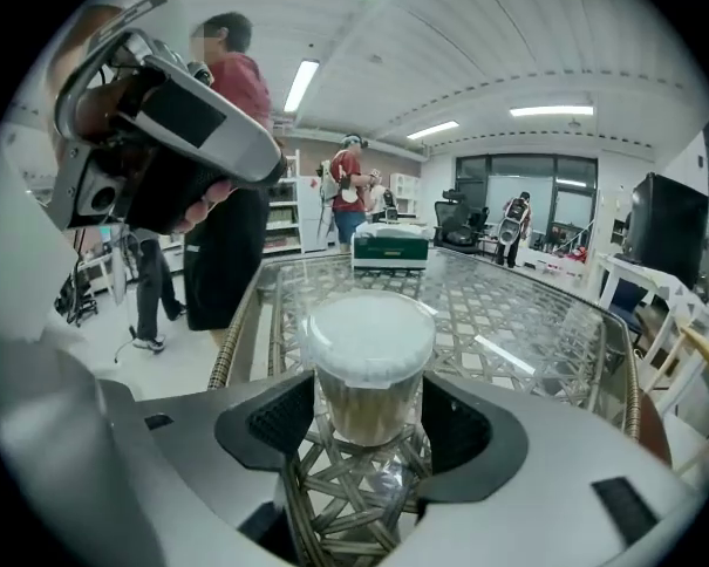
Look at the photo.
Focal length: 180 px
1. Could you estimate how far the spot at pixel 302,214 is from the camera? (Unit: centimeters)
336.7
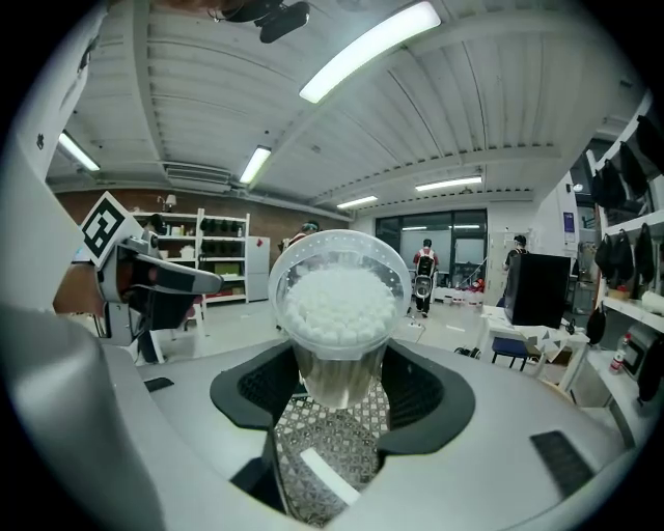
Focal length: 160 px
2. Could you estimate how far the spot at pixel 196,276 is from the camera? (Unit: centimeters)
13.8
